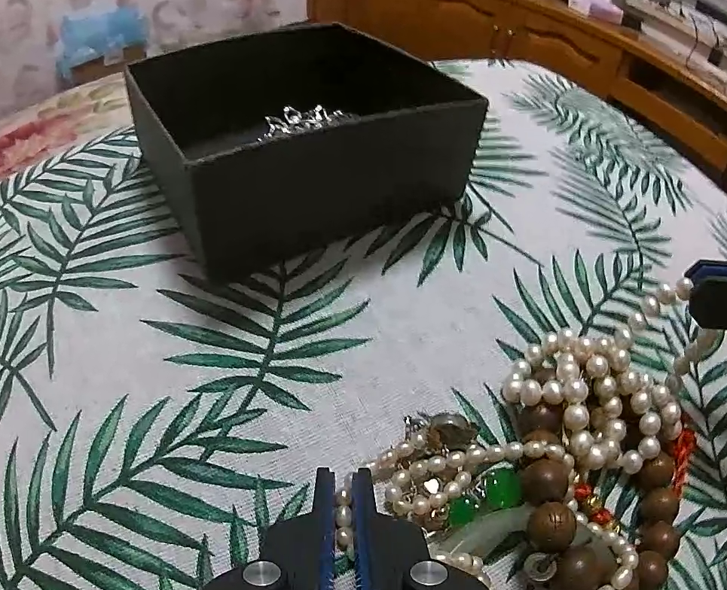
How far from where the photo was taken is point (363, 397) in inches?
5.75

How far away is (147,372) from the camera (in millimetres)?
145

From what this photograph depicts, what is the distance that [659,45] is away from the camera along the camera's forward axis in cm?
108.0

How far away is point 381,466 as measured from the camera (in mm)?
129

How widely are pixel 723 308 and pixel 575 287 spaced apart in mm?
77

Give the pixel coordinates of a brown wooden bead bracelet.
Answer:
(563, 518)

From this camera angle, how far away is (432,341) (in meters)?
0.164

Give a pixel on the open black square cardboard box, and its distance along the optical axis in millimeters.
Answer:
(306, 149), 149 millimeters

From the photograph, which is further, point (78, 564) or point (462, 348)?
point (462, 348)

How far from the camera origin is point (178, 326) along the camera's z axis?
0.521 feet

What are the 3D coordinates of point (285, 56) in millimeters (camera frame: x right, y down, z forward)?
(-43, -141, 242)

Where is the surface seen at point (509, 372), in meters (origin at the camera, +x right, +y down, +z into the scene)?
(0.052, 0.027, 0.158)

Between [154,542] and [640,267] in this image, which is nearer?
[154,542]

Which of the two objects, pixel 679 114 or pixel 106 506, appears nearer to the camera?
pixel 106 506

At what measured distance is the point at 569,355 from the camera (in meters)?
0.141

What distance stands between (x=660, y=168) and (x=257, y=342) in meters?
0.326

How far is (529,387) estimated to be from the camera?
5.46 inches

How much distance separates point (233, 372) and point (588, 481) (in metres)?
0.124

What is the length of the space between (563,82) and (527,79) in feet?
0.170

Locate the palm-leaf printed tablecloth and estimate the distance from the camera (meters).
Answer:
(57, 427), 0.127 meters
